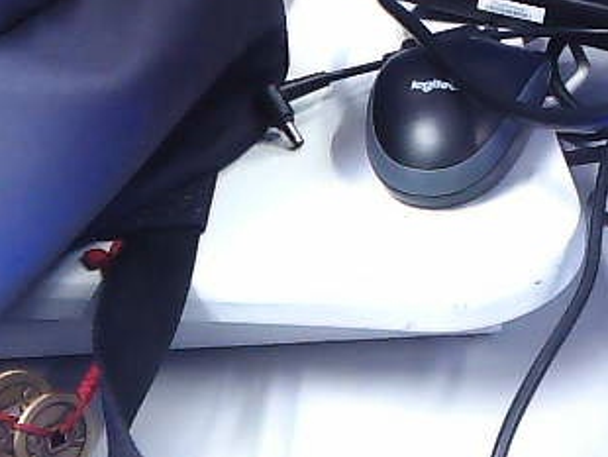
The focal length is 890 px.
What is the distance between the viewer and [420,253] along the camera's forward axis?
29.8 centimetres

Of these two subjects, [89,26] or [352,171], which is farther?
[352,171]

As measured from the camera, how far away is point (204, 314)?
298 mm

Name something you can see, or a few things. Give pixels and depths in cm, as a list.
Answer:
- mouse [448,122]: 30.5 cm

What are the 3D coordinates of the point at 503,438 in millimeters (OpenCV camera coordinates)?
(61, 64, 279)

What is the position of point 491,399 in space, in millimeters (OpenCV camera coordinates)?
(65, 59, 313)

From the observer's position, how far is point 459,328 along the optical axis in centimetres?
29.0

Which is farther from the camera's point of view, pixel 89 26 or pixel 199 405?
pixel 199 405

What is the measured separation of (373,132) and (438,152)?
0.028 meters

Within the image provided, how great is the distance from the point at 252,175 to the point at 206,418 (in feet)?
0.305

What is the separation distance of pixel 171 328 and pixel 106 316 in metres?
0.020

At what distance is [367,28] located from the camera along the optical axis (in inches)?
18.25

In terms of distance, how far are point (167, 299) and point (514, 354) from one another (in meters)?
0.129

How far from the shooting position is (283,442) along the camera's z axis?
30.8 cm

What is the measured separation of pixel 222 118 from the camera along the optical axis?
34.7 centimetres

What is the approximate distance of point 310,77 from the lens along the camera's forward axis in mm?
394

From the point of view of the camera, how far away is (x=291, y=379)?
332mm
